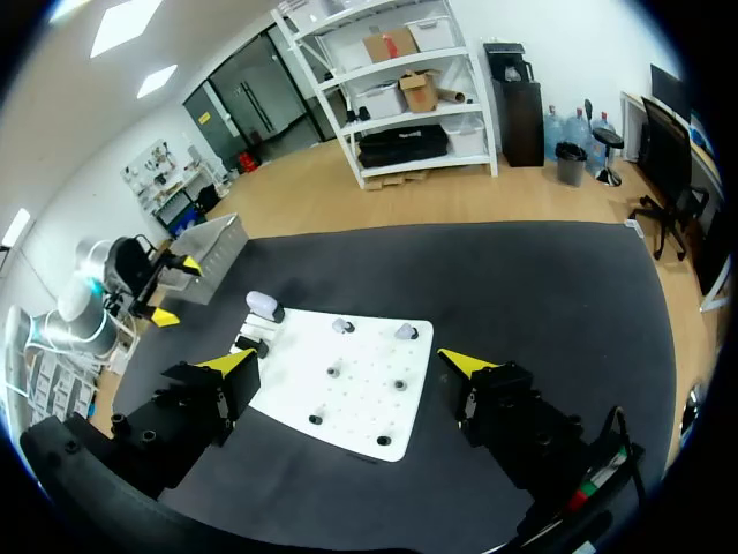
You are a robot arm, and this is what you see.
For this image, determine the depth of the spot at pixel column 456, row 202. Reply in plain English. Estimated at 1.53 meters.
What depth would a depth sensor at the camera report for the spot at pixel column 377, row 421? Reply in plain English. The spot at pixel column 377, row 421 sits about 0.21 meters away.
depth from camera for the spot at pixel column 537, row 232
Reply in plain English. It's roughly 0.28 meters from the lens.
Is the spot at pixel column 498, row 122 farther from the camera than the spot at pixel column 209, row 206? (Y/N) N.
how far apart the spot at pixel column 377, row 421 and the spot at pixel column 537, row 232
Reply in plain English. Just about 0.33 meters.
